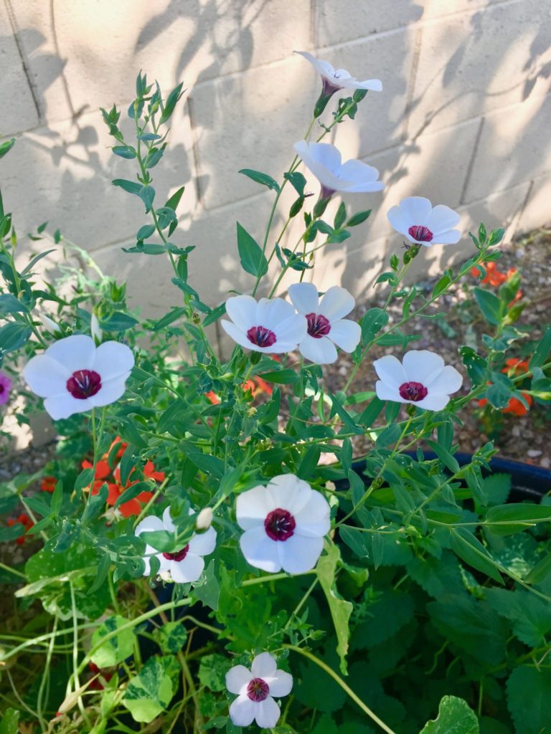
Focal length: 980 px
closest between the white petal seen at <73, 353> and the green leaf seen at <335, 601> = The white petal.
the point at <63, 40> depth from viewpoint = 61.4cm.
greater camera distance (the drooping white flower seen at <79, 375>, the point at <62, 175>) = The point at <62, 175>.
the point at <112, 18> camera range = 62.4cm.
3D distance between the white petal seen at <73, 353> and the green leaf seen at <335, 601> = 17.5cm.
the point at <97, 42> depth (from camera) = 62.8cm.
